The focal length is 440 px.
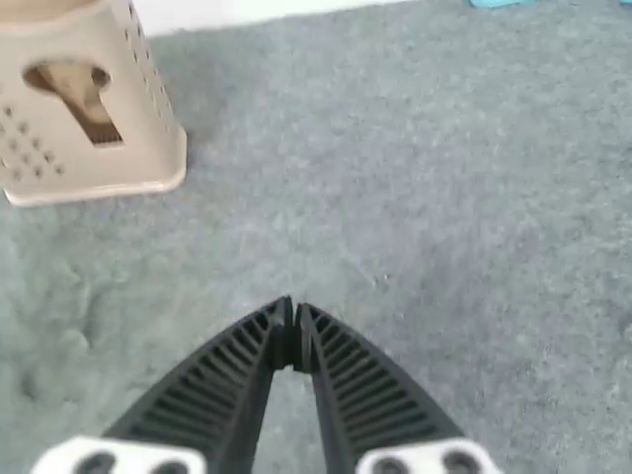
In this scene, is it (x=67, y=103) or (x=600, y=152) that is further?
(x=600, y=152)

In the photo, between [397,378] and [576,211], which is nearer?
[397,378]

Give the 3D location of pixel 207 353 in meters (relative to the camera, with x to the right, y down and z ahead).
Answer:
(-0.027, 0.027, 0.104)

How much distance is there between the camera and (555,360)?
291 millimetres

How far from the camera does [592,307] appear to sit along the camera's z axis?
308 millimetres

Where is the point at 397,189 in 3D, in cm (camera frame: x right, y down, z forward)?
(5.8, -4.0, 35.9)

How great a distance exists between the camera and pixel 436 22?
460 millimetres

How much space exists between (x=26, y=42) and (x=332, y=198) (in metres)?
0.218

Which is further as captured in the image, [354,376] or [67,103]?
[67,103]

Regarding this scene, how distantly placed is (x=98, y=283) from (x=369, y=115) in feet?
0.858

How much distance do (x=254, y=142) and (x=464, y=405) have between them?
0.263 meters

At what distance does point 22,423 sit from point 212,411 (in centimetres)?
26.8

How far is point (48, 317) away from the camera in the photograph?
314 mm

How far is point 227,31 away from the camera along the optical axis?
0.471 meters

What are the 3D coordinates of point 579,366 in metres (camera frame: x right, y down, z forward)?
(0.164, 0.083, 0.289)

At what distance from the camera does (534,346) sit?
0.296 m

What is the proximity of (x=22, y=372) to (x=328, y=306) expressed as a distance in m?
0.208

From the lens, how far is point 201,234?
0.344 m

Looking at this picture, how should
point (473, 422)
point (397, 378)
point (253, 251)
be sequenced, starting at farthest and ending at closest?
point (253, 251)
point (473, 422)
point (397, 378)

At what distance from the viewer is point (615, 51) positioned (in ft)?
1.414

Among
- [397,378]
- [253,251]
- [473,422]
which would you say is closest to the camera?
[397,378]

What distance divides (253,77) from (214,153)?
3.87 inches

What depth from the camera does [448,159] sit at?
37.2 cm
